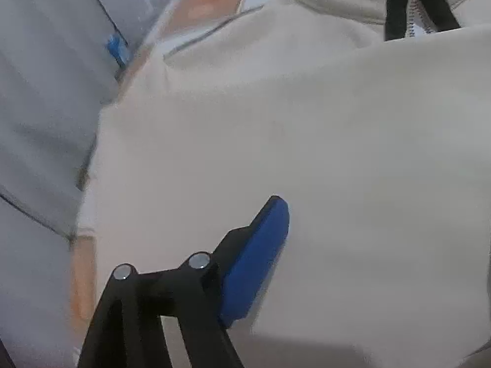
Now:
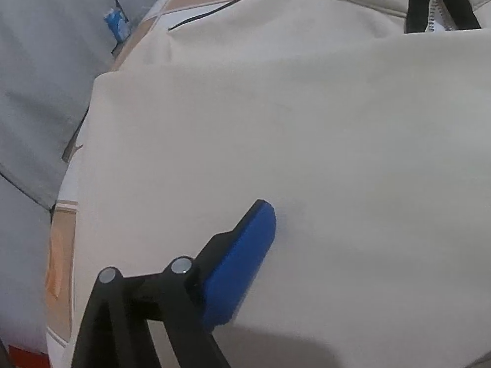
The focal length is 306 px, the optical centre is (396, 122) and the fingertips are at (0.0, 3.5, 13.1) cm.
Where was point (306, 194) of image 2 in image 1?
[304, 202]
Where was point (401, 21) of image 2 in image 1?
[380, 28]
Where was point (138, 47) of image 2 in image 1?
[139, 76]
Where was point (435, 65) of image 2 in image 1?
[414, 70]
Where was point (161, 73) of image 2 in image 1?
[161, 101]
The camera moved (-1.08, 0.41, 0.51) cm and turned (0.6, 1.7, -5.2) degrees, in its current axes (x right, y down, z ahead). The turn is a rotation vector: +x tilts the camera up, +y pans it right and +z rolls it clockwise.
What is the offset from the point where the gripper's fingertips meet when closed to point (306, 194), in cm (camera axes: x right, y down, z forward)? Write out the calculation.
Same point in image 1: (304, 202)
Lens distortion: too large to triangulate
Depth by eye: about 10.5 cm
Right of the camera: about -3.3 cm
Down from the camera: about 2.6 cm
Offset = (right, down, depth) - fingertips = (-3.3, 2.6, 10.5) - (0.0, 3.5, 13.1) = (-3.3, -0.9, -2.6) cm
Would the fingertips close on that exact spot? maybe
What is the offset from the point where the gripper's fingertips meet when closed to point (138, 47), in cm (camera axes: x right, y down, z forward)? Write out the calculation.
Same point in image 1: (139, 76)
Lens distortion: too large to triangulate
Depth by eye: about 16.4 cm
Right of the camera: about -19.5 cm
Down from the camera: about -5.6 cm
Offset = (right, down, depth) - fingertips = (-19.5, -5.6, 16.4) - (0.0, 3.5, 13.1) = (-19.5, -9.1, 3.3) cm
Would the fingertips close on that exact spot? no
